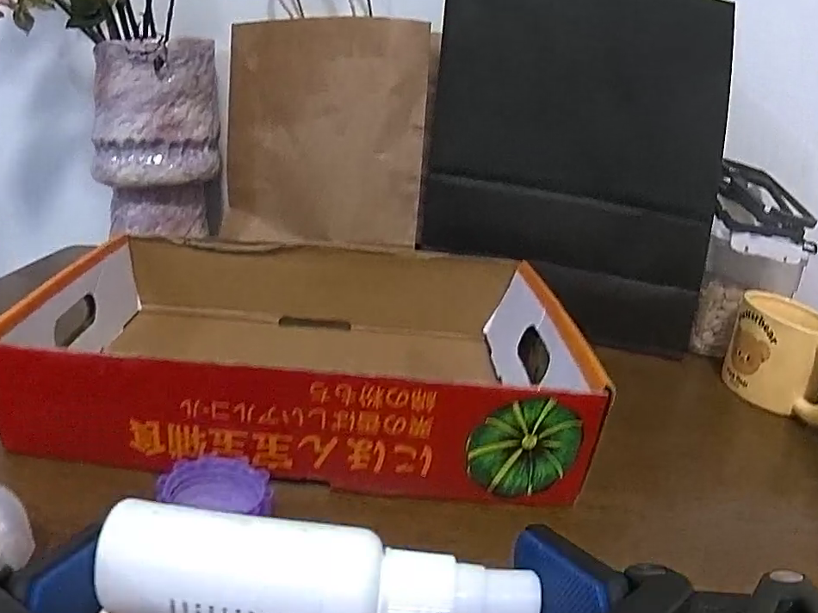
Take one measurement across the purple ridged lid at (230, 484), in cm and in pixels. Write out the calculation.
Physical span ≈ 5.6 cm
Opposite edges: (157, 477), (271, 489)
Span in the image = √((271 - 157)² + (489 - 477)²) = 115 px
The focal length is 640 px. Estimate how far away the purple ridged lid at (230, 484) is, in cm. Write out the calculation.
Distance from the camera = focal length · physical span / span in the image = 640 · 5.6 / 115 = 31.2 cm
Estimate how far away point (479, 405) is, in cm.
29.7
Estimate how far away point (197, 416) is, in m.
0.314
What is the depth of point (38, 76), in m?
0.698
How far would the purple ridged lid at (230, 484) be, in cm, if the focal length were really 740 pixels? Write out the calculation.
Distance from the camera = focal length · physical span / span in the image = 740 · 5.6 / 115 = 36.0 cm
